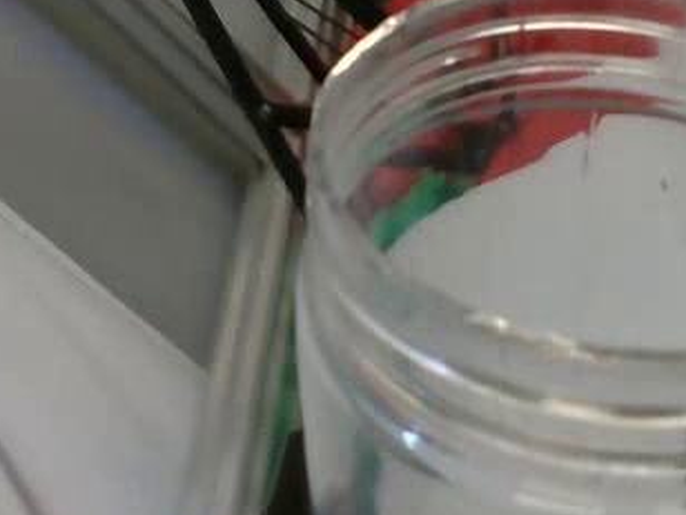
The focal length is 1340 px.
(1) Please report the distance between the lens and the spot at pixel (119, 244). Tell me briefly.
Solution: That's 101.9 cm.
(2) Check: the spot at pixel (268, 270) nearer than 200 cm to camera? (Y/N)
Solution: Y
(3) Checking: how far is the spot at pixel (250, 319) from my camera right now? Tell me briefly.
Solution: Estimated at 102.2 cm.
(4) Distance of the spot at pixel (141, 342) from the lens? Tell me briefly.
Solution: Depth: 98.2 cm.
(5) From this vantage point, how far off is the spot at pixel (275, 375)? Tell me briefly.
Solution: Its depth is about 97.7 cm.
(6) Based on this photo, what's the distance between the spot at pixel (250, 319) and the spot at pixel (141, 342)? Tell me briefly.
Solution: Best guess: 8.9 cm.
